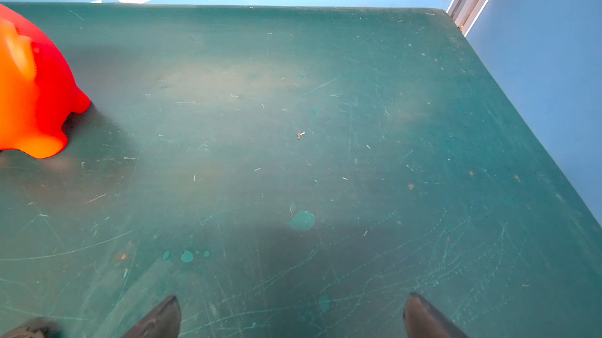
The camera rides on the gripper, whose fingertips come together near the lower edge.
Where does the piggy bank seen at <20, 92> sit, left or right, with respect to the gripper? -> left
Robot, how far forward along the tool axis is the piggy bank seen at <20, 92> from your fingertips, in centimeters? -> 10.7cm
